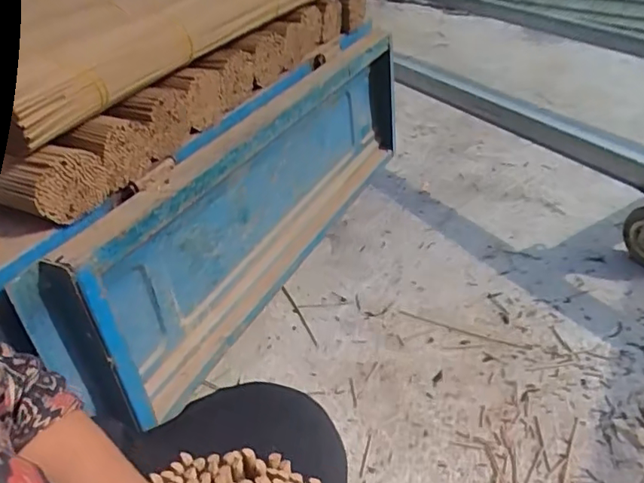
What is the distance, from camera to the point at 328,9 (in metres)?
0.97

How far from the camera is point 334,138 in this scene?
1034mm

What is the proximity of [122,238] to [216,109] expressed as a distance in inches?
10.05

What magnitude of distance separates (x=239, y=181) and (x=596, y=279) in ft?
2.79

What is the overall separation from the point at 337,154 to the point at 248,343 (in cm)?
38.9

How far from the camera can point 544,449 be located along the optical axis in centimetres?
89.4

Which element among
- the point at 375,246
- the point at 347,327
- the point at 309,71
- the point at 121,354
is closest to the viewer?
the point at 121,354

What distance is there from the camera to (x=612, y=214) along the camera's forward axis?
53.13 inches

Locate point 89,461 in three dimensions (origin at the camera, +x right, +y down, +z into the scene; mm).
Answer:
(-151, 143, 364)

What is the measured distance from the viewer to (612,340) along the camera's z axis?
41.50 inches

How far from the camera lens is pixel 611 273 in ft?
4.00

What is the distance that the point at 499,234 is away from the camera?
4.459ft

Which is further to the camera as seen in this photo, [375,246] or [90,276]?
[375,246]

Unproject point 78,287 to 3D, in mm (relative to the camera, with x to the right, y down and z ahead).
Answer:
(-225, 42, 518)

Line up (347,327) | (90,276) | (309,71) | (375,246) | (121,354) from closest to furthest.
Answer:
1. (90,276)
2. (121,354)
3. (309,71)
4. (347,327)
5. (375,246)

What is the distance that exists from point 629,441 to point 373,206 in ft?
2.58

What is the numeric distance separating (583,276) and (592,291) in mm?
56

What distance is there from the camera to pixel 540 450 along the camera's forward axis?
0.90 m

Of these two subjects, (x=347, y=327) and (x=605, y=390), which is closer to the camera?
(x=605, y=390)

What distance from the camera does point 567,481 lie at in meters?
0.85

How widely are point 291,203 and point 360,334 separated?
310mm

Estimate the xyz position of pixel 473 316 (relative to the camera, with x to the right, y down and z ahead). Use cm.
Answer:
(30.3, 15.1, 112.7)

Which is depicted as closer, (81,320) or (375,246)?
(81,320)
